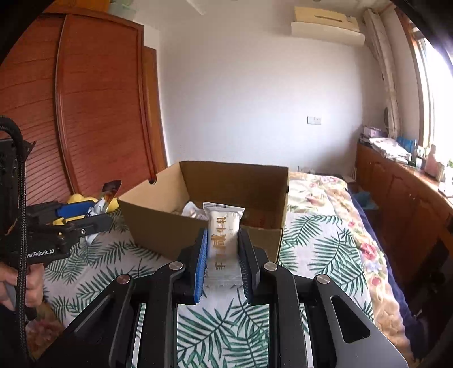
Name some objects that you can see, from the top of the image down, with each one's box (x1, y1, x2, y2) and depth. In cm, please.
- cardboard box: [119, 161, 289, 262], 25.8 cm
- yellow object: [107, 197, 119, 213], 69.2 cm
- clear plastic package: [181, 201, 208, 221], 41.4 cm

